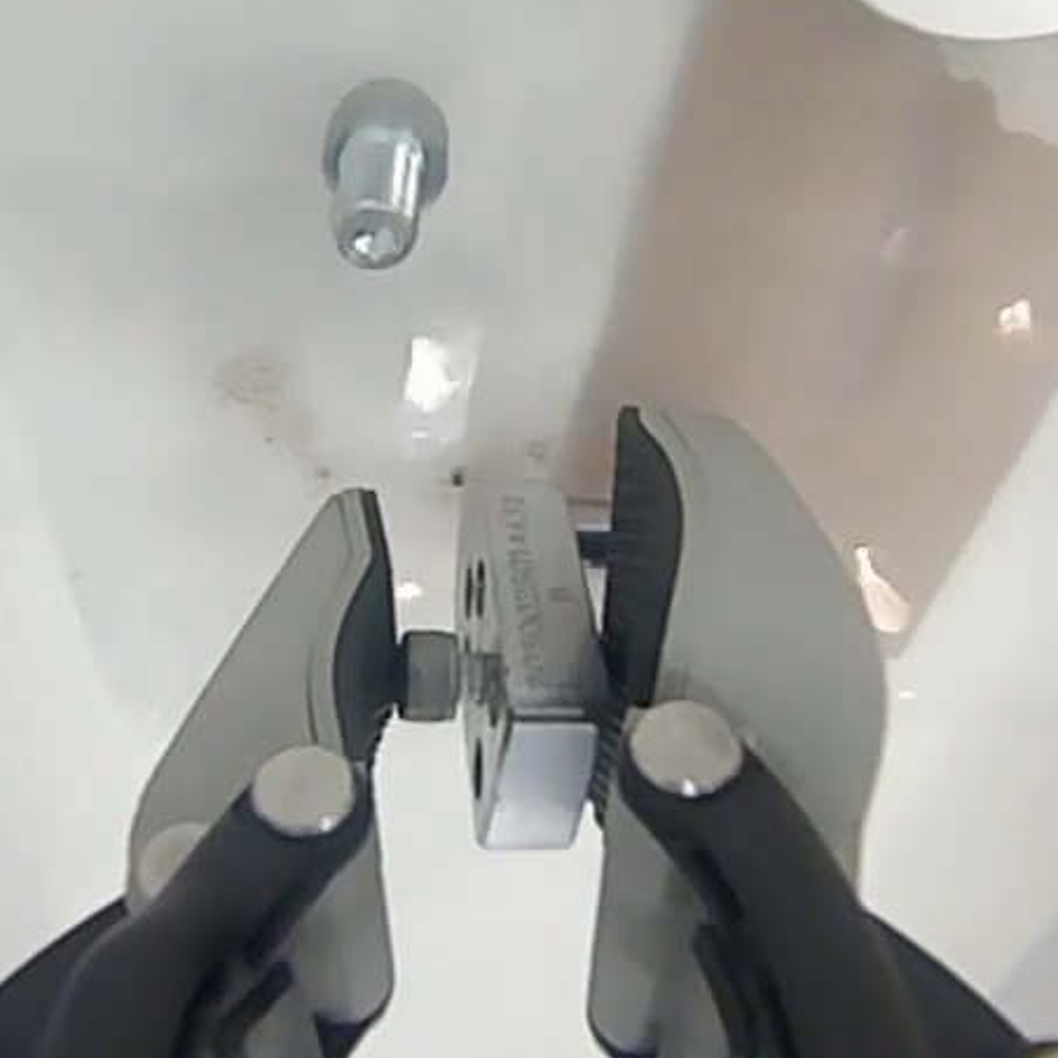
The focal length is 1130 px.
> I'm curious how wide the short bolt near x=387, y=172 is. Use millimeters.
13 mm.
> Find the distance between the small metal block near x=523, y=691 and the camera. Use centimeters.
10.9 cm.
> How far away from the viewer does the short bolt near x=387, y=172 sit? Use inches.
4.5 in.
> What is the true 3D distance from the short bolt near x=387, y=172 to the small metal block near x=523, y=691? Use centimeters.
5.4 cm.
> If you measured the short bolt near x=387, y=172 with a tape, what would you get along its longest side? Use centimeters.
1.9 cm.
